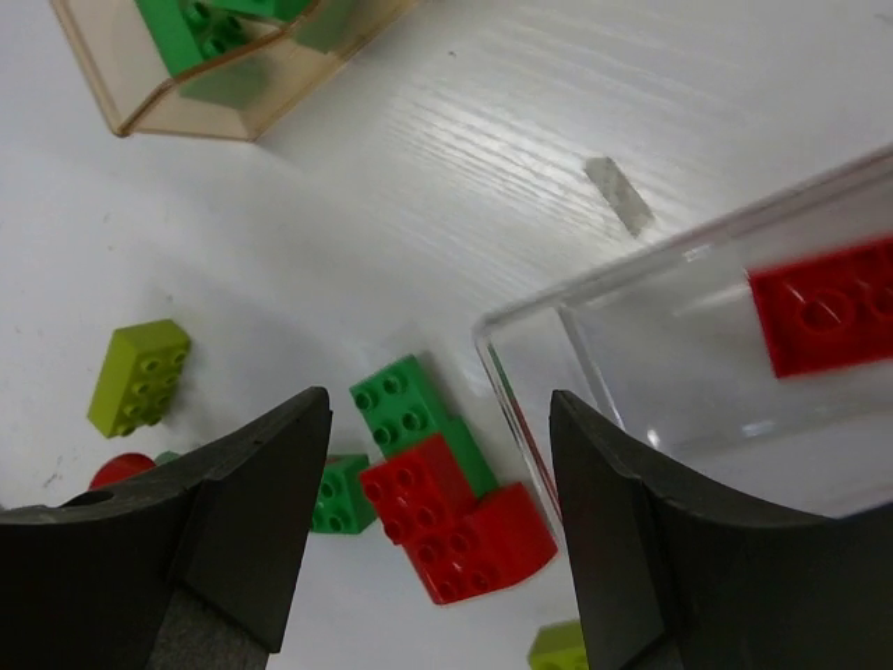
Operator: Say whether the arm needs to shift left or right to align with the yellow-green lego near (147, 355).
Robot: Left.
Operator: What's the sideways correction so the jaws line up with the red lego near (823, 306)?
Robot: Right 10.4 centimeters.
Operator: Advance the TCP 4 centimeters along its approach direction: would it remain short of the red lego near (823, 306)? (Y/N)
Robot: N.
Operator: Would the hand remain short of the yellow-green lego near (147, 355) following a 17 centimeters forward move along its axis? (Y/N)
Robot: N.
